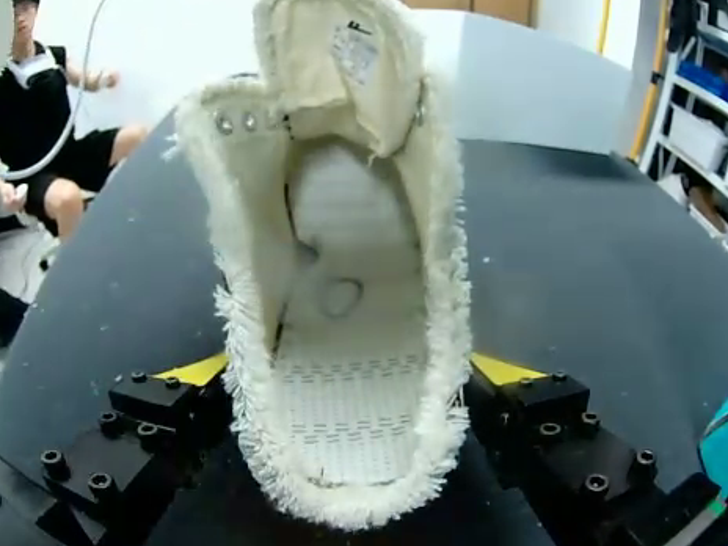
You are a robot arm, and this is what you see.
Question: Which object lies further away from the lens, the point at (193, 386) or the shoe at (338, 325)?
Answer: That's the shoe at (338, 325).

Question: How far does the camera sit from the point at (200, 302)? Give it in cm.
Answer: That's 15.3 centimeters.

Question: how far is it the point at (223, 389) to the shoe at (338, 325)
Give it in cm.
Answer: Somewhere around 5.8 centimeters.

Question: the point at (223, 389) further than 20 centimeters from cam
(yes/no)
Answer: no

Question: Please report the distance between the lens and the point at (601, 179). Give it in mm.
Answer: It's 302 millimeters away.

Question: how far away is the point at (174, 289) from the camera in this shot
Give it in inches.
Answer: Roughly 6.2 inches from the viewpoint.

